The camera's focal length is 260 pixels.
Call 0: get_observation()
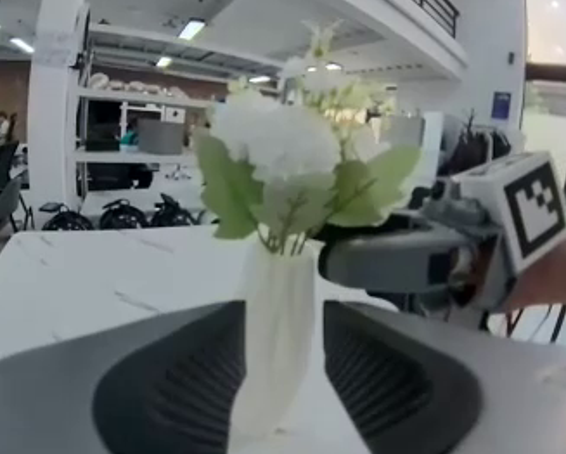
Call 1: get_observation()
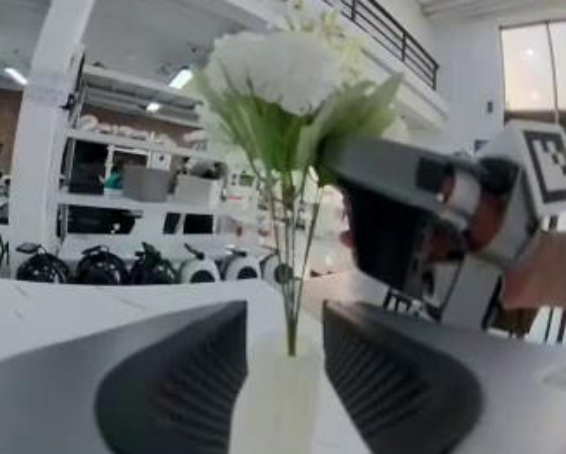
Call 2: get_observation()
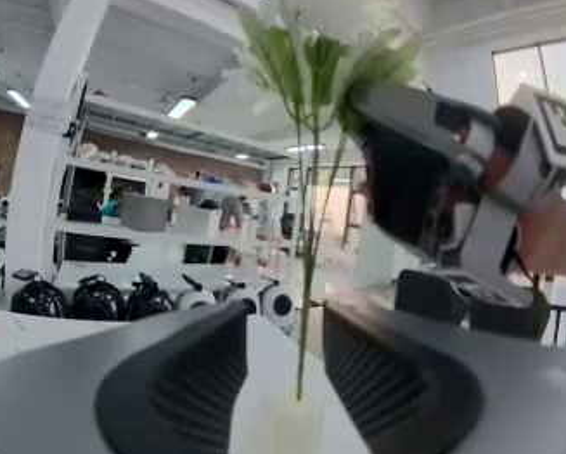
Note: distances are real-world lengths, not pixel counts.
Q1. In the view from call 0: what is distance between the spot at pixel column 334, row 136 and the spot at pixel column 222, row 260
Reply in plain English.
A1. The distance from the spot at pixel column 334, row 136 to the spot at pixel column 222, row 260 is 0.48 meters.

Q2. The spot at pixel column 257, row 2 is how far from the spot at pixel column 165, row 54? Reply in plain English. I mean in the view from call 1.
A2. Taking depth into account, the spot at pixel column 165, row 54 and the spot at pixel column 257, row 2 are 1.90 meters apart.

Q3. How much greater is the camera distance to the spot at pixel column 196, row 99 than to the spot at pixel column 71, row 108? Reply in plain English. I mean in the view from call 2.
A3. The range offset of the spot at pixel column 196, row 99 beyond the spot at pixel column 71, row 108 is 1.86 meters.

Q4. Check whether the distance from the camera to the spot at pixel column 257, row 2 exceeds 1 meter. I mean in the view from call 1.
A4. yes

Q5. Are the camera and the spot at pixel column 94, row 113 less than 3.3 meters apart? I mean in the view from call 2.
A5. yes

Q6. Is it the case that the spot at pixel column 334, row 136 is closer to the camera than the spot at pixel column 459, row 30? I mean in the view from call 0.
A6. yes

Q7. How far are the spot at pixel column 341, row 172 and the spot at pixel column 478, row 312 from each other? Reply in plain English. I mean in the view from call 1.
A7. The actual distance between the spot at pixel column 341, row 172 and the spot at pixel column 478, row 312 is close to 0.13 meters.

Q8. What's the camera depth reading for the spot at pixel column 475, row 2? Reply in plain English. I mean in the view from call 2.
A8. Looking through the camera, the spot at pixel column 475, row 2 is about 3.28 meters away.

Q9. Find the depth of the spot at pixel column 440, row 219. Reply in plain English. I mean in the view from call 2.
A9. The spot at pixel column 440, row 219 sits 0.17 meters from the camera.

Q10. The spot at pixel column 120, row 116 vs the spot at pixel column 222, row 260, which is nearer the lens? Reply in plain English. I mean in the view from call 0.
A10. Of the spot at pixel column 120, row 116 and the spot at pixel column 222, row 260, the shallower in depth is the spot at pixel column 222, row 260.

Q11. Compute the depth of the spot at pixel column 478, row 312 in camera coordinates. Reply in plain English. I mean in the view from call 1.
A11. The z-distance from the camera to the spot at pixel column 478, row 312 is 0.14 meters.

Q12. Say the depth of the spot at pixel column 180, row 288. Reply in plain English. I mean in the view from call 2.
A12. The depth of the spot at pixel column 180, row 288 is 1.85 meters.

